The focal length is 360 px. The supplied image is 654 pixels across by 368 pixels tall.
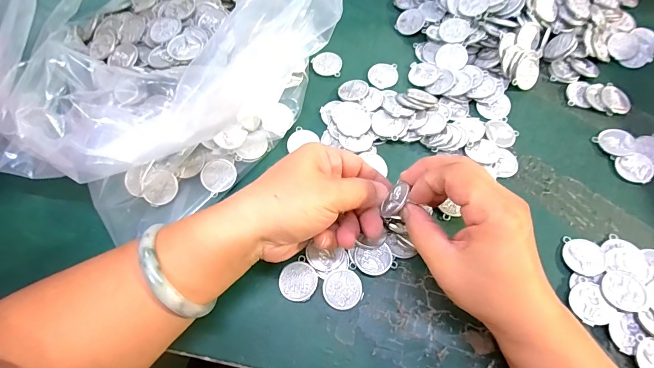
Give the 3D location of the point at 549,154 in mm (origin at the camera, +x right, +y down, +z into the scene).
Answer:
(198, -26, 324)

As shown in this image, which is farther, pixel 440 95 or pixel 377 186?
pixel 440 95

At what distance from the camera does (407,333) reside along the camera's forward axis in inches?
10.40

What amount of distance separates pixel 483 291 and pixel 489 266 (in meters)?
0.017

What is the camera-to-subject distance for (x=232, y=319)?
0.271 metres

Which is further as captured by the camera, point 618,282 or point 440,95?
point 440,95

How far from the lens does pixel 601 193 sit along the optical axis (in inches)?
12.22

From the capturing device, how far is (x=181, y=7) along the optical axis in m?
0.336

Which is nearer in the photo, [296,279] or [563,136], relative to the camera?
[296,279]

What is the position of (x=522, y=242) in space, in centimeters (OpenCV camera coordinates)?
(11.0, 3.3, 20.4)

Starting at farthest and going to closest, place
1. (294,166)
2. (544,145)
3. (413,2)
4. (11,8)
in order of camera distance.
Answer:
(413,2)
(544,145)
(11,8)
(294,166)

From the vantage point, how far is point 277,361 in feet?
0.848

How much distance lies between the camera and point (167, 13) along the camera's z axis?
0.332 meters

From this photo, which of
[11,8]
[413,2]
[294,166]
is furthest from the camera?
[413,2]

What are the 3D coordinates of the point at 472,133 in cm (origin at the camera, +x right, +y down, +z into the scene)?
(12.9, -4.5, 32.2)

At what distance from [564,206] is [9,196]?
472 millimetres

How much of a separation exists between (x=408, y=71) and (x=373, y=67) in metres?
0.035

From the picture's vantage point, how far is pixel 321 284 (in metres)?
0.276

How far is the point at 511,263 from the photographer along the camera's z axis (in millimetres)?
203

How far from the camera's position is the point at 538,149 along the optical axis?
0.327 meters

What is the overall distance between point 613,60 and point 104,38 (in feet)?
1.622

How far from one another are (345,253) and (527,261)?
12.7cm

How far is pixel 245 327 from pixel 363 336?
0.087 meters
